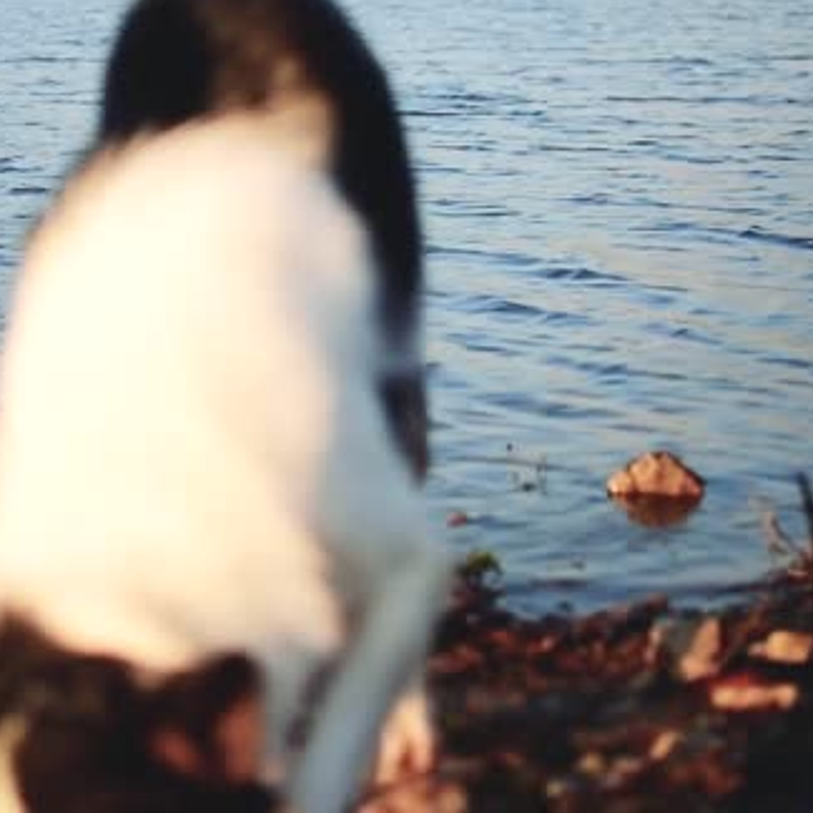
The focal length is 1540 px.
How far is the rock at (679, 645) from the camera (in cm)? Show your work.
Opposite edges: (646, 648), (721, 648)
True size ≈ 27.3 cm
Apparent size = 721 - 646 = 75 px
Distance = focal length × true size / apparent size = 1540 × 27.3 / 75 = 560.6 cm
